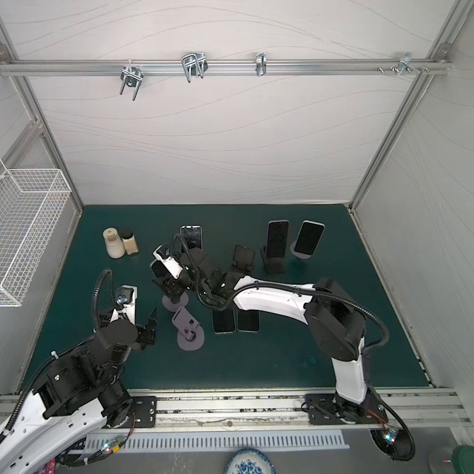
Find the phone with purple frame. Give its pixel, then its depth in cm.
(275, 227), 97.4 cm
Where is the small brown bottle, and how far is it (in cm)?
(128, 238), 101.5 cm
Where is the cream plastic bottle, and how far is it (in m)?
(115, 249), 1.053 m
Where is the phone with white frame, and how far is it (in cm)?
(309, 237), 96.4 cm
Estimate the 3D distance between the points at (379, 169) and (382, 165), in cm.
2.1
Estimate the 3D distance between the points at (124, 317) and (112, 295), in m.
0.05
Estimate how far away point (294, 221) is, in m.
0.96
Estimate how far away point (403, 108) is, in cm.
93.6
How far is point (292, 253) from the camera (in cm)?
109.2
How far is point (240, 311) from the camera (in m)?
0.64
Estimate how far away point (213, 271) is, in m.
0.69
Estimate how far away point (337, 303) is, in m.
0.54
